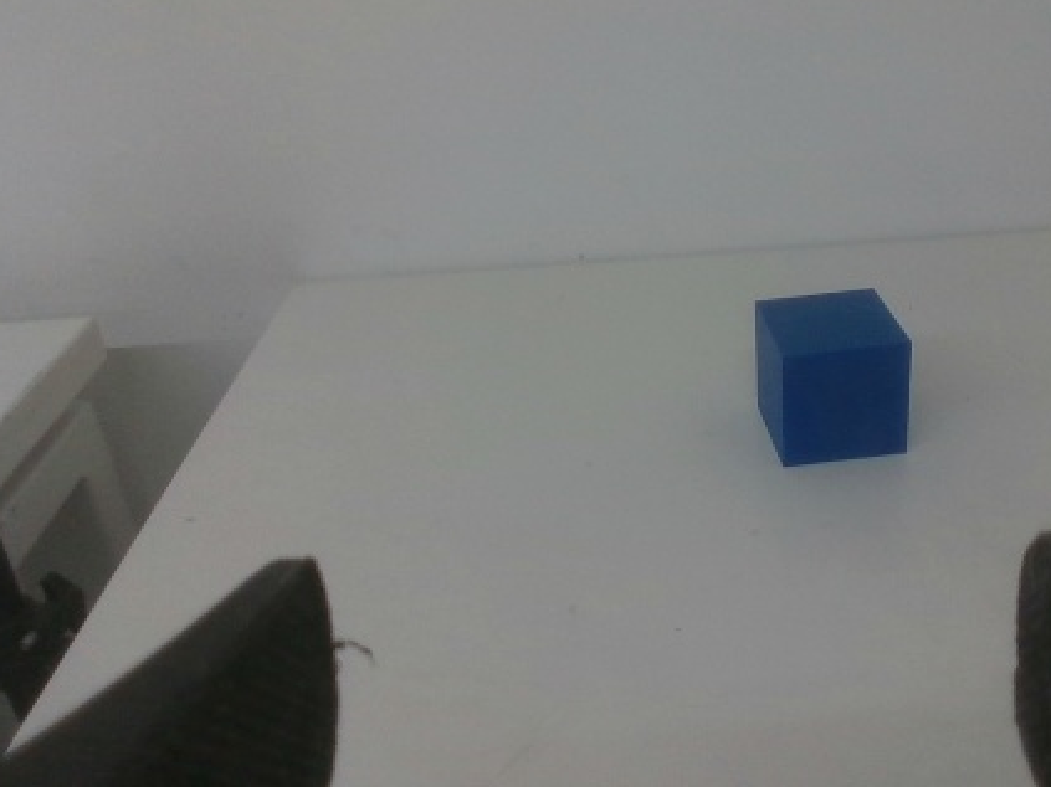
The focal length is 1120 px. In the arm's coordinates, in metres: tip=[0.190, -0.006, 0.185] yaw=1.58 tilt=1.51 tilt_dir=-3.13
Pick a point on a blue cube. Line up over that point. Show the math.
Blue cube: at (833, 378)
Going straight down, the gripper lands: below the picture
Gap right in the picture ≈ 0.058 m
Gap up in the picture ≈ 0.282 m
Picture right, in the arm's axes = (cos(yaw), sin(yaw)) = (cos(1.58), sin(1.58)) = (-0.009, 1.000)
Picture up, in the arm's axes = (-sin(yaw), cos(yaw)) = (-1.000, -0.009)
Move = gap right × picture right + gap up × picture up = 0.058 × (-0.009, 1.000) + 0.282 × (-1.000, -0.009) = (-0.283, 0.055) m
Target = tip + move = (0.190, -0.006) + (-0.283, 0.055) = (-0.093, 0.049) m
Distance to move = √((-0.283)² + 0.055²) = 0.288 m
Already lined up (within 0.02 m)? 0.288 ≥ 0.02, so no
